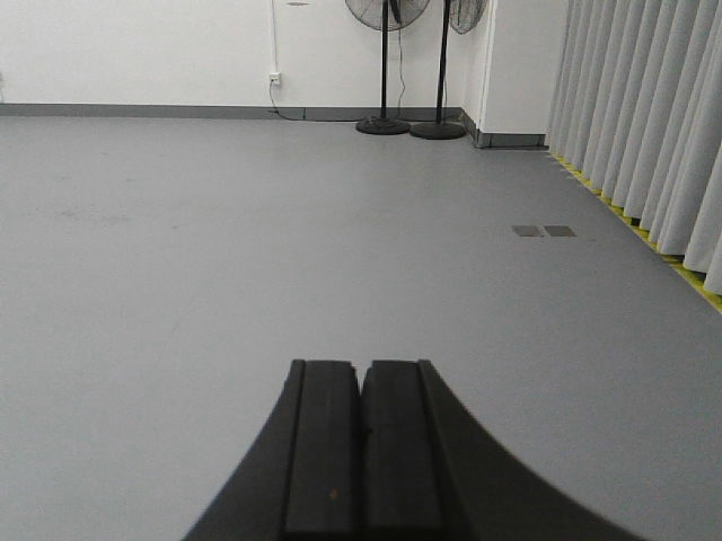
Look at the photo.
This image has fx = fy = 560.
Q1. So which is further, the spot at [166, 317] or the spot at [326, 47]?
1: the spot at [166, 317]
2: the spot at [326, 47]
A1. 2

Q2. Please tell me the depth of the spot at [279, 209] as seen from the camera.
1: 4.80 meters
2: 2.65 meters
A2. 2

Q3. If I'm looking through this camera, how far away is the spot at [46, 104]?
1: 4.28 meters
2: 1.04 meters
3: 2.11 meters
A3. 1

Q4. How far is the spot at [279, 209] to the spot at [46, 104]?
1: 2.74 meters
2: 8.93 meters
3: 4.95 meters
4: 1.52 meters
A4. 1

